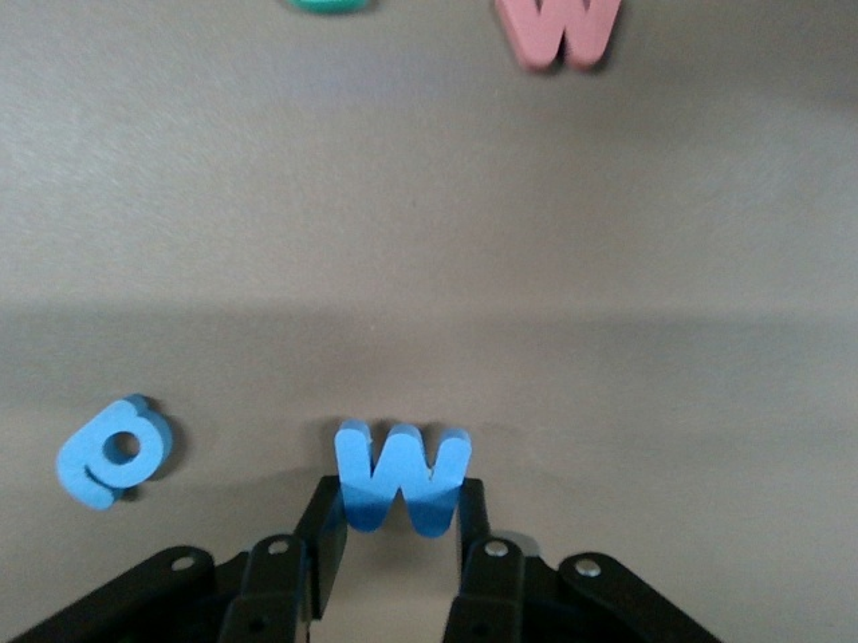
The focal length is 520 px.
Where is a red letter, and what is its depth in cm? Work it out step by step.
Location: (534, 30)
Edge pixels: (508, 34), (609, 34)
Span in the image = 609 - 508 = 101 px
Real span ~ 2.8 cm
Distance from the camera = focal length * real span / span in the image = 520 * 2.8 / 101 = 14.4 cm
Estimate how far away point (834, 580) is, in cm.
18.6
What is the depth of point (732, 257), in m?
0.166
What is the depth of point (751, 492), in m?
0.179
